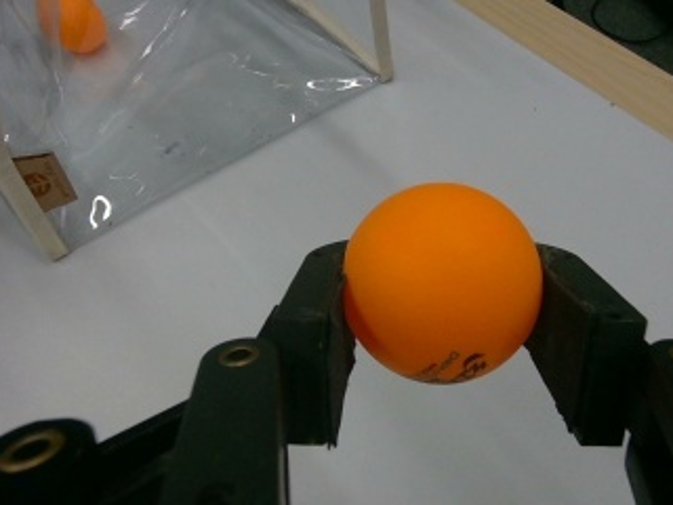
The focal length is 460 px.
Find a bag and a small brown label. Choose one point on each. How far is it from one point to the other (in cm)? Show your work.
Bag: at (120, 93), depth ≈ 32.2 cm
Small brown label: at (41, 171), depth ≈ 23.2 cm
Gap in the image plane ≈ 7.3 cm
Depth gap = 32.2 − 23.2 = 9.0 cm
Distance = √(gap in the image plane² + depth gap²) = √(7.3² + 9.0²) = 11.6 cm
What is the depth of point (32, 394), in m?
0.219
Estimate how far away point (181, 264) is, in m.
0.258
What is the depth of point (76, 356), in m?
0.229
